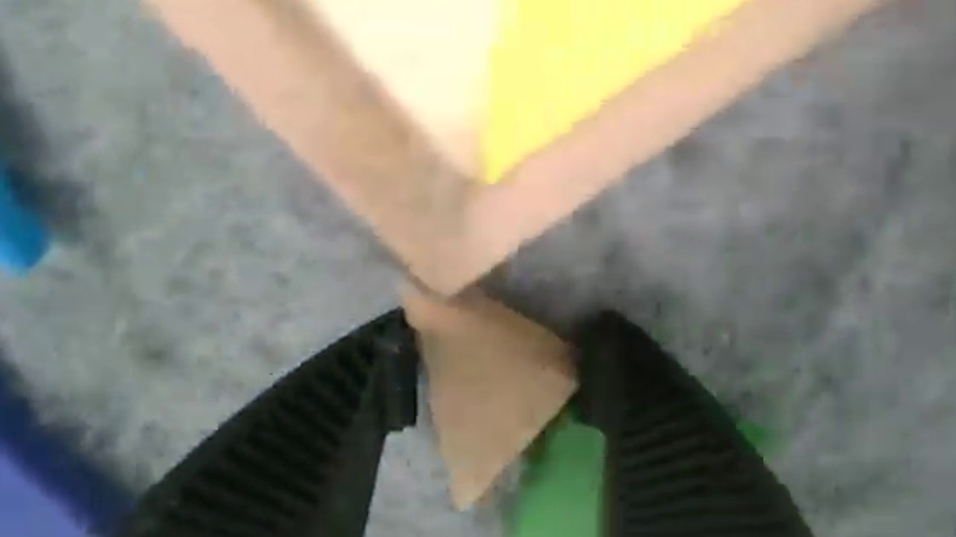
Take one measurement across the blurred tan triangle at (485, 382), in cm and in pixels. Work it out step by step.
True size ~ 2.4 cm
Edge pixels: (427, 397), (573, 362)
Size in the image = sqrt((573 - 427)**2 + (397 - 362)**2) = 150 px
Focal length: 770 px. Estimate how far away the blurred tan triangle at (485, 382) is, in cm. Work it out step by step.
Distance = focal length * true size / size in the image = 770 * 2.4 / 150 = 12.3 cm
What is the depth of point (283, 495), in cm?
8.8
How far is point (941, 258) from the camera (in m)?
0.117
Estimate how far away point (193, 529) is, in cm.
8.2
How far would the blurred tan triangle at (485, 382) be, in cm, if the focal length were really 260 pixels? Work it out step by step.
Distance = focal length * true size / size in the image = 260 * 2.4 / 150 = 4.2 cm
